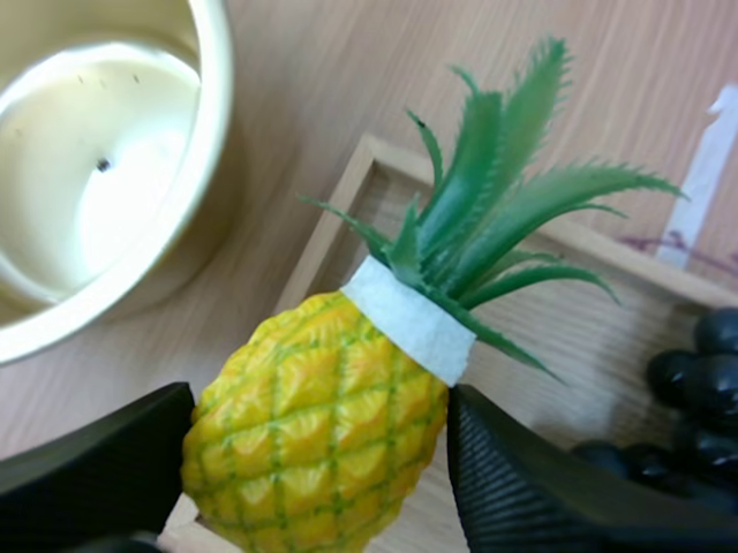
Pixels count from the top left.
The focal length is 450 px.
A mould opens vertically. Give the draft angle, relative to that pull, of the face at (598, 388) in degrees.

89

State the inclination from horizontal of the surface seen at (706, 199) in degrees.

0

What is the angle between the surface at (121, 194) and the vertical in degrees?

89

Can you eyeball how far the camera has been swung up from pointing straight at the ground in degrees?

10

